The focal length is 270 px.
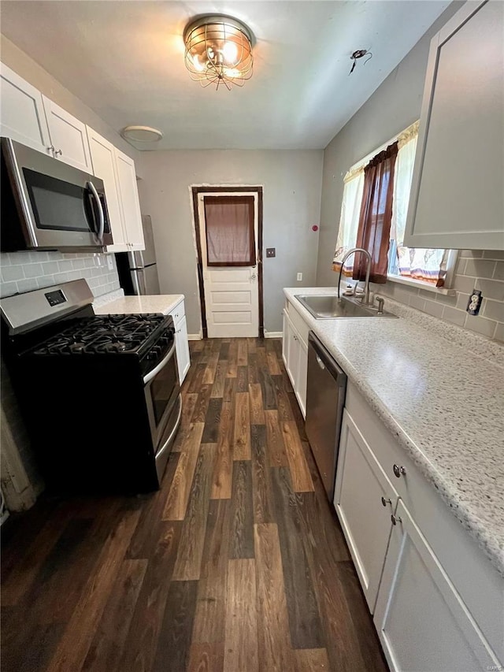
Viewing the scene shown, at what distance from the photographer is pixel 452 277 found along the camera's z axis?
1.39 metres

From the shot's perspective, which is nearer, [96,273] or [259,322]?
[96,273]

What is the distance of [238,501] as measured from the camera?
1544mm

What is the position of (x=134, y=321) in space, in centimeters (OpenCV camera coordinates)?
(-82, -10, 186)

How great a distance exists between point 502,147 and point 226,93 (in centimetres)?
210

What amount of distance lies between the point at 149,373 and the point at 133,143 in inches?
122

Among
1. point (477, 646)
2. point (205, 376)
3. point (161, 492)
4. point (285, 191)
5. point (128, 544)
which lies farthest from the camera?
point (285, 191)

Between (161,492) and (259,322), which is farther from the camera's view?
(259,322)

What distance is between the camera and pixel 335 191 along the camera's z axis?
310 centimetres

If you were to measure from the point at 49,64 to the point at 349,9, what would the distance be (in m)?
1.88

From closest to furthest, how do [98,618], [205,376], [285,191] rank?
[98,618] → [205,376] → [285,191]

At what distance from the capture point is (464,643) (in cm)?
54

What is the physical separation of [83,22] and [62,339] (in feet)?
5.56

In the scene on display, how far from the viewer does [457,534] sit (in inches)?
22.0

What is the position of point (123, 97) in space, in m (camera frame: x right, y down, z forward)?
(-1.03, -1.90, 2.13)

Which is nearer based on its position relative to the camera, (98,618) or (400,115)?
(98,618)

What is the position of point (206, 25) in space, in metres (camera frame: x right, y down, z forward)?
(-0.24, -1.66, 1.42)

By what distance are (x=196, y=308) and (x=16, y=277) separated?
2544mm

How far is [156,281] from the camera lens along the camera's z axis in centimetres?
355

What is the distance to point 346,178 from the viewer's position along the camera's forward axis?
8.59 feet

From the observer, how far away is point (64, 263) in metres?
1.89

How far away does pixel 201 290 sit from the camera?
3.90m

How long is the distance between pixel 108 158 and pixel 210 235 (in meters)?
1.72
